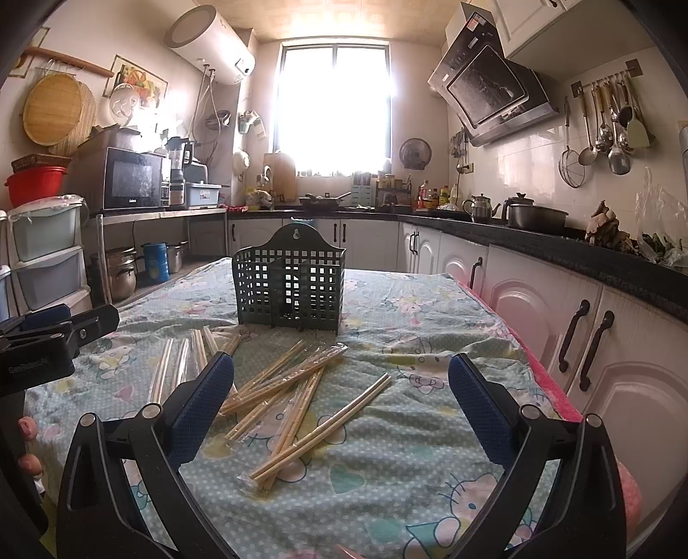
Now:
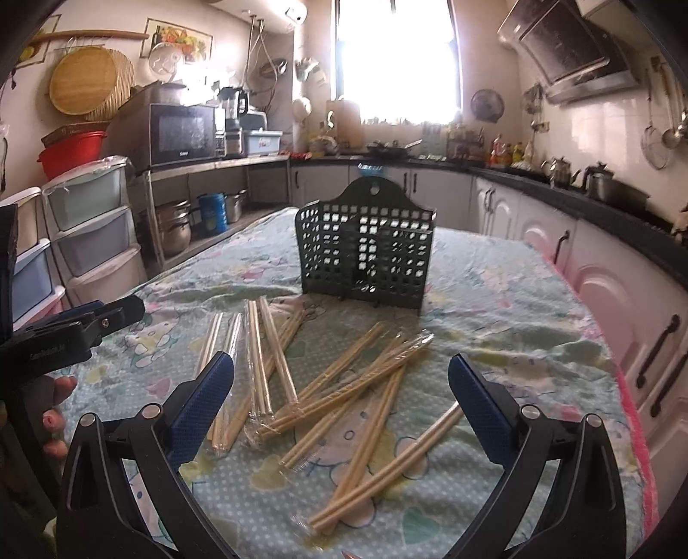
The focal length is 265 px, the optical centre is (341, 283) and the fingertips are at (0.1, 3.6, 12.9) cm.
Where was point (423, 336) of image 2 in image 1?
[337, 347]
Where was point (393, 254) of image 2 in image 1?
[312, 288]
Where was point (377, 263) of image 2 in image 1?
[299, 296]
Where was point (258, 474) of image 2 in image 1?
[208, 448]
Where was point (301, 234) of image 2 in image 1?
[236, 274]
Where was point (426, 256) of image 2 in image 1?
[339, 287]
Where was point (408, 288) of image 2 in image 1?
[326, 313]
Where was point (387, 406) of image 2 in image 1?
[309, 396]
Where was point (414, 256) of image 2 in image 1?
[329, 288]
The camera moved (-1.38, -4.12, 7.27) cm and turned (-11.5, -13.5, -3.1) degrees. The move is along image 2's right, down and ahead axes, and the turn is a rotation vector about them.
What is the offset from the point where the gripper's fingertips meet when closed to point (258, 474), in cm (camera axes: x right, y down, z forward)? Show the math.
Same point in image 1: (208, 448)
Lens distortion: too large to triangulate
Depth: about 14.6 cm
Right of the camera: about -6.0 cm
Down from the camera: about 13.8 cm
From the fingertips = (right, down, depth) - fingertips = (-6.0, 13.8, 14.6) - (0.1, 3.6, 12.9) = (-6.1, 10.2, 1.7) cm
Between the fingers? no
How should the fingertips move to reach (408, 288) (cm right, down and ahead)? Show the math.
Same point in image 1: (326, 313)
Lens distortion: small
Corrected for the turn = (326, 313) rotated by (11.5, 13.5, 3.1) degrees = (389, 260)
Disparity in y = 260 - 288 = -28 px
Pixels from centre = 260 - 283 = -23 px
Depth = (focal length * move down - pixels from centre * move ahead) / disparity = (265 * (-4.12) - (-23) * 7.27) / (-28) = (-1091.8 - (-167.21)) / (-28) = -924.59 / (-28) = 33.0 cm
Right of the camera: about 8.5 cm
Down from the camera: about 0.7 cm
From the fingertips = (right, down, depth) - fingertips = (8.5, 0.7, 33.0) - (0.1, 3.6, 12.9) = (8.4, -2.9, 20.1) cm
Between the fingers? no
